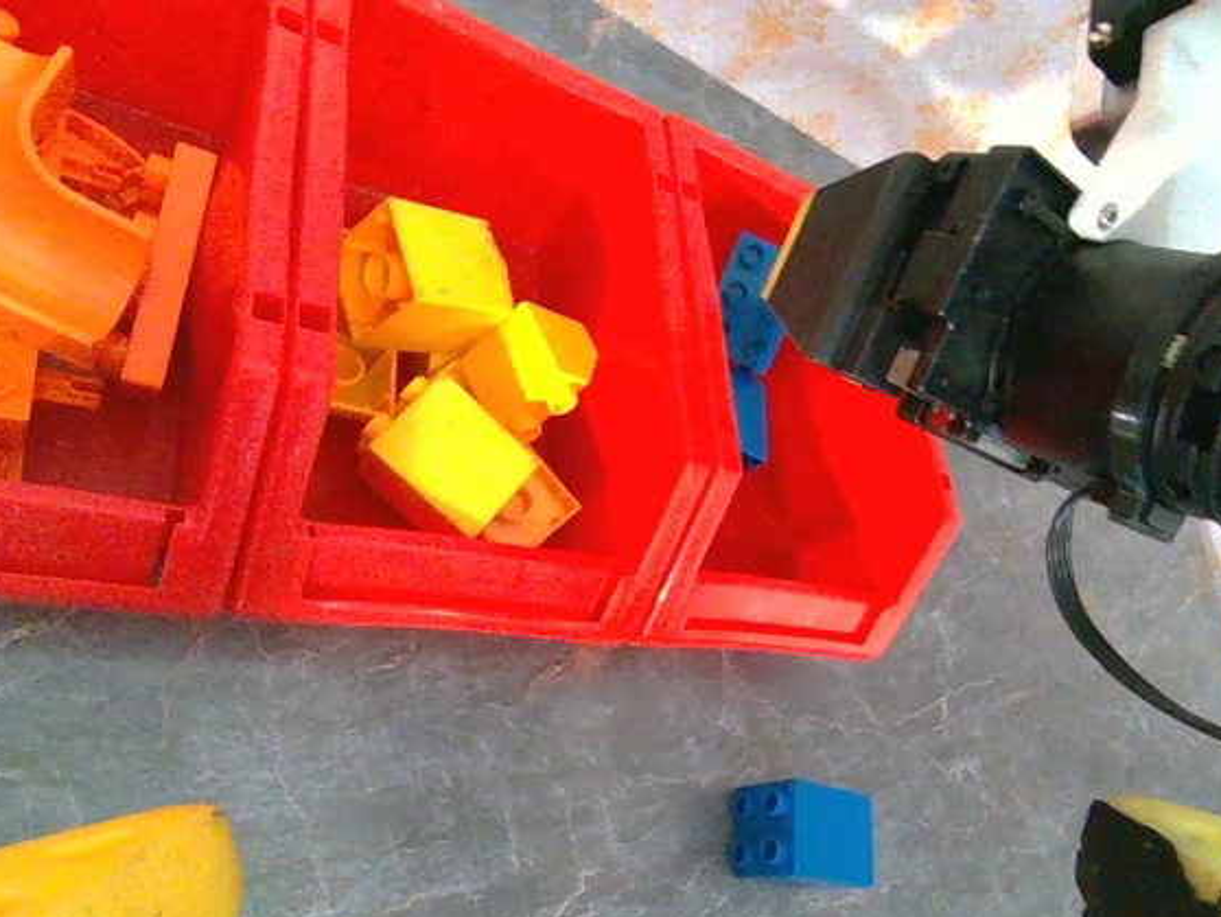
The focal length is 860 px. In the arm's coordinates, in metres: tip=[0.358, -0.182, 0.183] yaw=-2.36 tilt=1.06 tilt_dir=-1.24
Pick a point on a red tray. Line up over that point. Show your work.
Red tray: pixel (434, 596)
Going straight down, the gripper lands at: (250, 899)
Error right in the image ≈ 0.026 m
Error up in the image ≈ 0.076 m
Image right, in the arm's axes = (cos(yaw), sin(yaw)) = (cos(-2.36), sin(-2.36)) = (-0.710, -0.704)
Image up, in the arm's axes = (-sin(yaw), cos(yaw)) = (0.704, -0.710)
Move = error right · image right + error up · image up = 0.026 · (-0.710, -0.704) + 0.076 · (0.704, -0.710) = (0.035, -0.072) m
New position = tip + move = (0.358, -0.182) + (0.035, -0.072) = (0.393, -0.254) m
Distance to move = √(0.035² + (-0.072)²) = 0.080 m
Lined up to begin with (within 0.02 m)? 0.080 ≥ 0.02, so no
